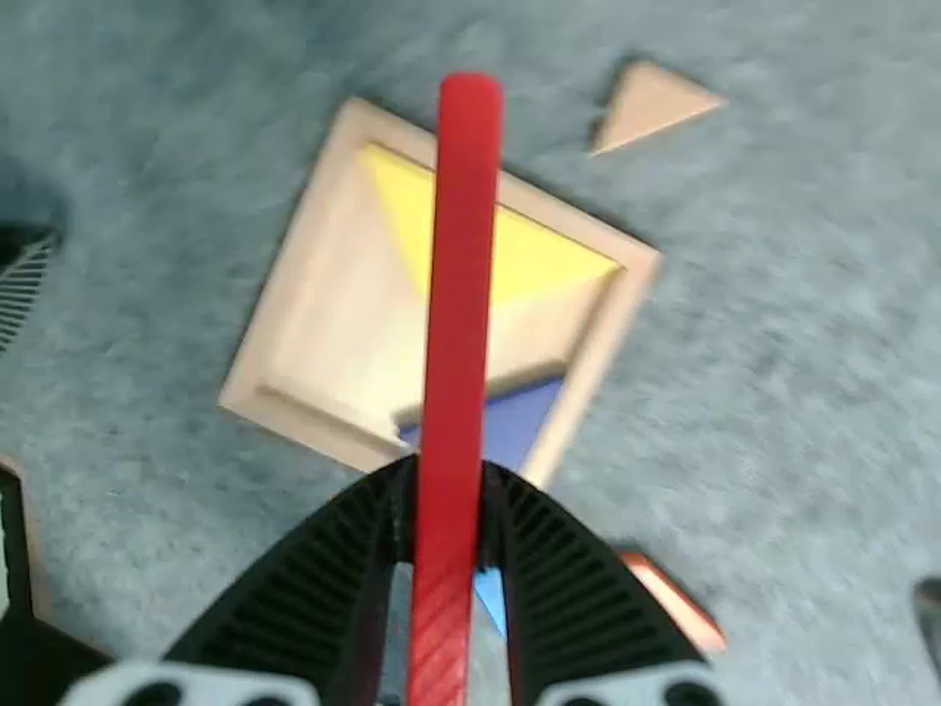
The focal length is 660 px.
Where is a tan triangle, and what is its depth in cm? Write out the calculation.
Position in the image: (653, 105)
Edges: (631, 63), (659, 131)
Span in the image = √((659 − 631)² + (131 − 63)²) = 74 px
True span ≈ 2.4 cm
Depth = focal length × true span ÷ span in the image = 660 × 2.4 ÷ 74 = 21.4 cm
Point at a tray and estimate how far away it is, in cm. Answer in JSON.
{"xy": [294, 353], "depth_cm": 24.6}
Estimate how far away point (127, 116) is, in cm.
23.1
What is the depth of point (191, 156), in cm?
23.4
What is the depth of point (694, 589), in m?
0.269
